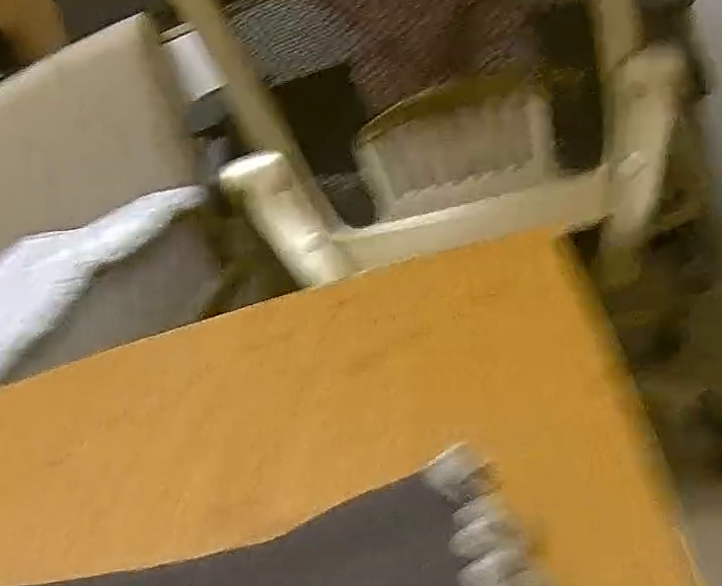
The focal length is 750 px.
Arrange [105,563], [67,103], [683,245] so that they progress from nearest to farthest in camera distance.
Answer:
1. [105,563]
2. [683,245]
3. [67,103]

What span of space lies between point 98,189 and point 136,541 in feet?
3.857

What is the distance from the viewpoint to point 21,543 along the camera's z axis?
0.287m

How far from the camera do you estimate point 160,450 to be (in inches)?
12.68

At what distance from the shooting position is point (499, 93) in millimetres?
744

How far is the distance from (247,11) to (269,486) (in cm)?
61.6

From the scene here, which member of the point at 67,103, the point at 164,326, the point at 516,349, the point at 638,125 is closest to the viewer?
the point at 516,349

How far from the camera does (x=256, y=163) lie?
0.811 metres

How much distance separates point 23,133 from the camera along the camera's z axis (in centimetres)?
131.1

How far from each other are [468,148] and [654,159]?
0.186 meters

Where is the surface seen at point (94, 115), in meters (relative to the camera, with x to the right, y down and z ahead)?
(-0.472, -0.339, 1.290)

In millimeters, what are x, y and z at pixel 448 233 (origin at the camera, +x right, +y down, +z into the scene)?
(87, -61, 758)

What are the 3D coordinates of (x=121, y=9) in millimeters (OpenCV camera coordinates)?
(-539, -677, 1609)

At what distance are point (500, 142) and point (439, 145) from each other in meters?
0.062

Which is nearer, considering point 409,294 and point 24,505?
point 24,505

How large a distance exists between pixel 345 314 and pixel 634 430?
20.3 centimetres

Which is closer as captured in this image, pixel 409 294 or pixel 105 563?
pixel 105 563

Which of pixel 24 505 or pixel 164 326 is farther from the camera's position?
pixel 164 326

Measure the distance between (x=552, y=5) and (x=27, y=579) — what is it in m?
0.689

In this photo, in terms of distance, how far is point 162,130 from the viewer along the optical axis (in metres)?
1.293

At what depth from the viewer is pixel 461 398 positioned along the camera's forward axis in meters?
0.276

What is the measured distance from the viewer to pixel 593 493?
20.1 centimetres

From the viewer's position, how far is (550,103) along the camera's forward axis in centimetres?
74.1
